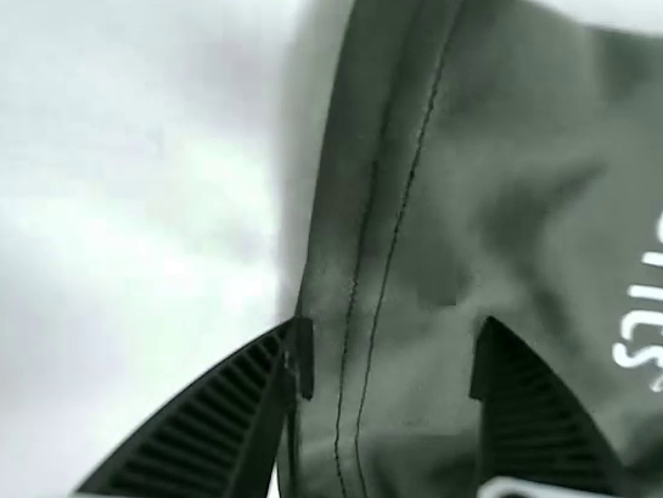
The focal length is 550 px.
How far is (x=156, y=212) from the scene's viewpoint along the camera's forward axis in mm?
129

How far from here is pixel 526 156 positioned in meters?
0.11

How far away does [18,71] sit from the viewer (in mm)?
112

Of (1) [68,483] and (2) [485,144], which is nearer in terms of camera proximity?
(2) [485,144]

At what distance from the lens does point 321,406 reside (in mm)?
152

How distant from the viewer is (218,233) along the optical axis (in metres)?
0.13

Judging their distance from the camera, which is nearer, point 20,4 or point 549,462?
point 549,462

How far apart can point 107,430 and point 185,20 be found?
0.12 meters

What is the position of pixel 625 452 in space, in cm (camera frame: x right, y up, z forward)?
(8.1, -5.6, 14.9)

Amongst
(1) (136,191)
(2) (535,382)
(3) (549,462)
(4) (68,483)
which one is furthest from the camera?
(4) (68,483)

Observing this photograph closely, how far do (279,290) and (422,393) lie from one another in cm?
4.8

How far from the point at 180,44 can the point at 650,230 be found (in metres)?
0.10

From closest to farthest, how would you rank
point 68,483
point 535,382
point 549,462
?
point 549,462 → point 535,382 → point 68,483

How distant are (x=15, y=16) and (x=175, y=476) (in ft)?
0.29

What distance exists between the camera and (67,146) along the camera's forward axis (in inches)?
4.75

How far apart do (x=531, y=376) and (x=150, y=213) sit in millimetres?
91

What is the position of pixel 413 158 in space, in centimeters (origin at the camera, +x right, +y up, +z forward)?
(1.7, 1.8, 11.2)

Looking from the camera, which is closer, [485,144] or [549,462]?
[549,462]

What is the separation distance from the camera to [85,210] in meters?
0.13

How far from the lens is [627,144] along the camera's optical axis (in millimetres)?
110

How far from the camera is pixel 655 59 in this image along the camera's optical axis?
0.10 meters

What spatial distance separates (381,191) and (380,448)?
82 mm

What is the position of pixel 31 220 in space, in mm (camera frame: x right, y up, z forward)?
(-71, 7, 131)
